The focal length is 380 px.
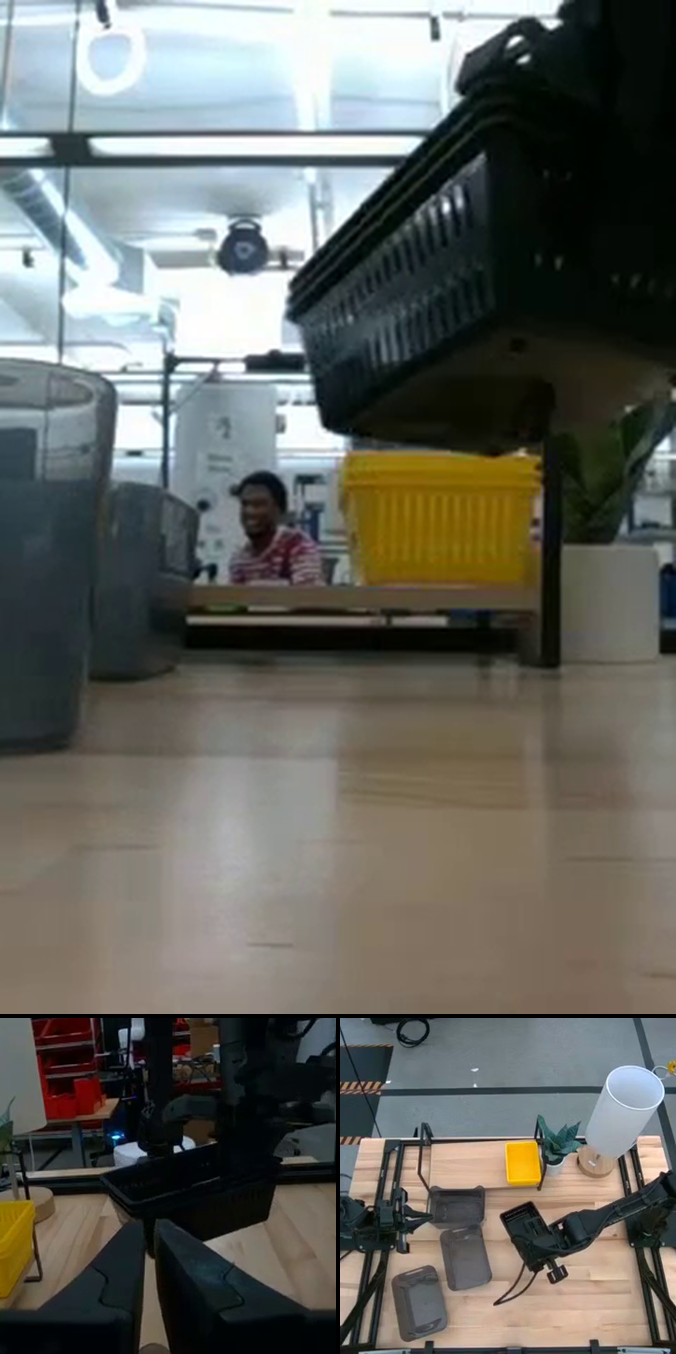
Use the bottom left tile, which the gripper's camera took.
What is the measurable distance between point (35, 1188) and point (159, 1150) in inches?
10.69

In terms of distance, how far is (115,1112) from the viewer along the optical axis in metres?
2.322

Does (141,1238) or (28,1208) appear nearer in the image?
(141,1238)

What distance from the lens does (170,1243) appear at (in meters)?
0.089

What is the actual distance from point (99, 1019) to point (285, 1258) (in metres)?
4.218

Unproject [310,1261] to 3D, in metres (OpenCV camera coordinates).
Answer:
(0.192, 0.103, 0.543)

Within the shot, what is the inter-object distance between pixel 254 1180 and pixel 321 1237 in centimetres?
27.4

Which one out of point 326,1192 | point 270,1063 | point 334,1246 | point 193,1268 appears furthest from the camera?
point 326,1192

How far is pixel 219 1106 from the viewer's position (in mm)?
381

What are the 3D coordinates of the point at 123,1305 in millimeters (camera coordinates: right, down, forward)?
(-7, 19, 60)

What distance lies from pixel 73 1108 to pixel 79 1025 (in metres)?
2.266

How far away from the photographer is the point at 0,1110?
0.597 metres

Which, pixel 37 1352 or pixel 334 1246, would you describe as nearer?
pixel 37 1352

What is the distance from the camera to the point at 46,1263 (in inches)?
21.51

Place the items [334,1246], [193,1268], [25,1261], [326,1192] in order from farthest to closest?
[326,1192]
[334,1246]
[25,1261]
[193,1268]

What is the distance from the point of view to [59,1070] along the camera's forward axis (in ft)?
13.113

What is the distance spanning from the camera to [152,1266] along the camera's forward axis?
0.534 meters

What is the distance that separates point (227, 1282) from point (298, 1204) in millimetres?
696

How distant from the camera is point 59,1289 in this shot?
486 mm

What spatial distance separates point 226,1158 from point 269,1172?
0.045m

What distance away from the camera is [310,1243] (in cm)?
59.1

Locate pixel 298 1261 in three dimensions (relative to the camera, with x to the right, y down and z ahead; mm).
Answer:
(177, 104, 544)

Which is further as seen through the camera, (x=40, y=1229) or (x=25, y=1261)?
(x=40, y=1229)
